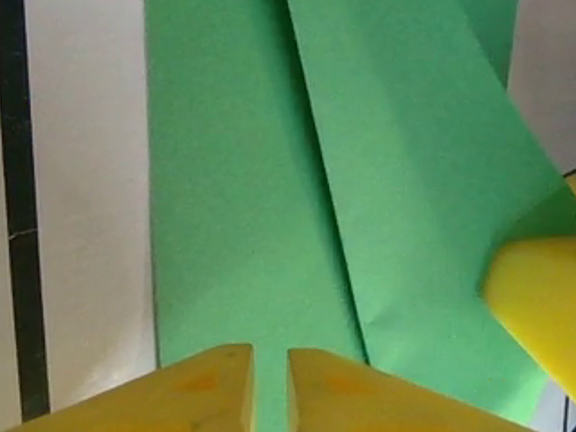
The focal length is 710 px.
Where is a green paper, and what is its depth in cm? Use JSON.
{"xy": [438, 173], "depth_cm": 13.4}
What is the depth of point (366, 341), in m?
0.14
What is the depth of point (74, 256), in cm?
9.2
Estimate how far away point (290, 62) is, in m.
0.12
